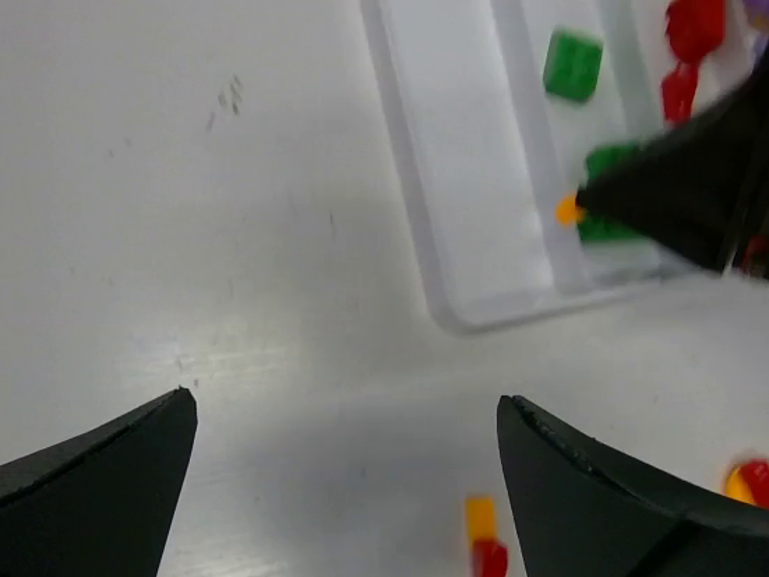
Question: Would you say the green brick @ (x=574, y=55) is wider than 50 millimetres? Write 1 for yes and 0 for no.
Answer: 0

Question: please estimate depth for the green brick @ (x=574, y=55)
(Unit: mm)
Answer: 364

